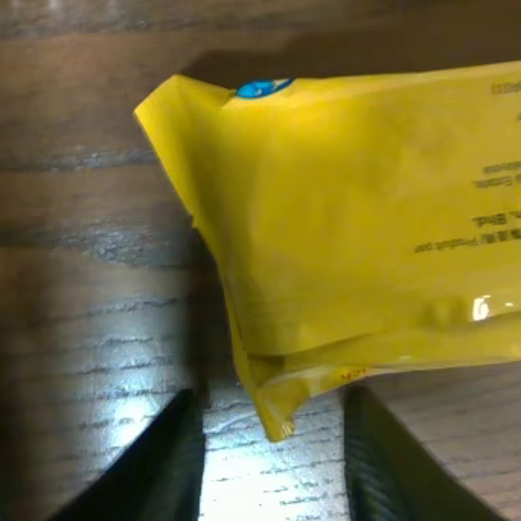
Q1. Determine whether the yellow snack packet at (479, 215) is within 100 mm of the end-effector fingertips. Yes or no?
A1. Yes

